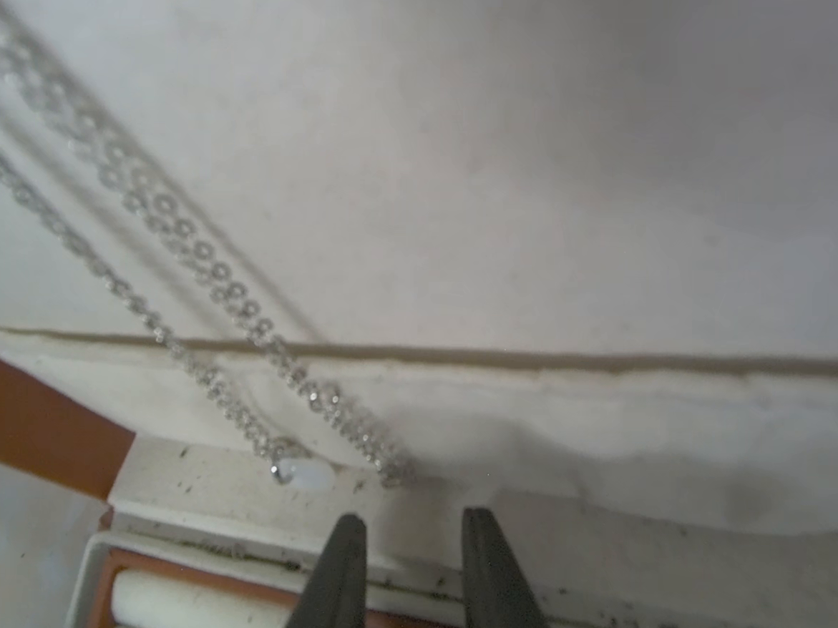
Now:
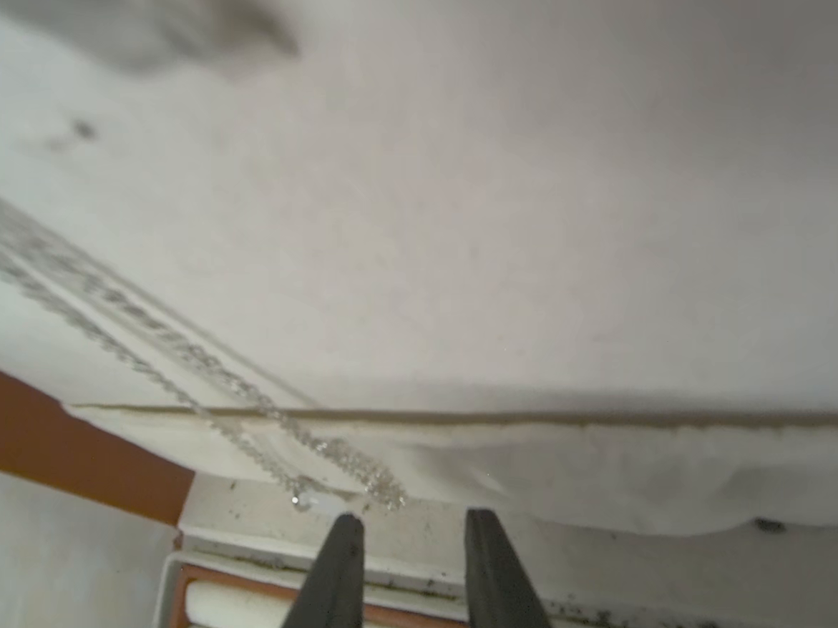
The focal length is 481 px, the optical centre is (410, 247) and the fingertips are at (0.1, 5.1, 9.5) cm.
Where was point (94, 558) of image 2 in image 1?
out of view
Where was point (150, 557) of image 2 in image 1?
[67, 537]
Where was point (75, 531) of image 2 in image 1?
out of view
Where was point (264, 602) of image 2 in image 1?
[218, 600]
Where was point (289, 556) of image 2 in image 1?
[254, 543]
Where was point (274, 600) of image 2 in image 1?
[232, 598]
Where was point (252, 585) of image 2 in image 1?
[204, 577]
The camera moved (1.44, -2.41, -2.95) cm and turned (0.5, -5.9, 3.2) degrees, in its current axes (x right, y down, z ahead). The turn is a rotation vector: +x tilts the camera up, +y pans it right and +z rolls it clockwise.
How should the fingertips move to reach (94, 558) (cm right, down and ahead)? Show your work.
Same point in image 1: out of view, so can't triangulate
Estimated depth ≈ 25.1 cm
Right of the camera ≈ -16.6 cm
Down from the camera ≈ 15.1 cm
From the fingertips = (right, down, depth) - fingertips = (-16.6, 15.1, 25.1) - (0.1, 5.1, 9.5) = (-16.7, 10.0, 15.6) cm
Between the fingers? no
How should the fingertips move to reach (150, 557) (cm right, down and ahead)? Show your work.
Same point in image 1: (67, 537)
Lens distortion: small, but non-square pixels can throw off triangulation
Estimated depth ≈ 23.6 cm
Right of the camera ≈ -12.8 cm
Down from the camera ≈ 14.2 cm
From the fingertips = (right, down, depth) - fingertips = (-12.8, 14.2, 23.6) - (0.1, 5.1, 9.5) = (-12.9, 9.1, 14.1) cm
Between the fingers? no
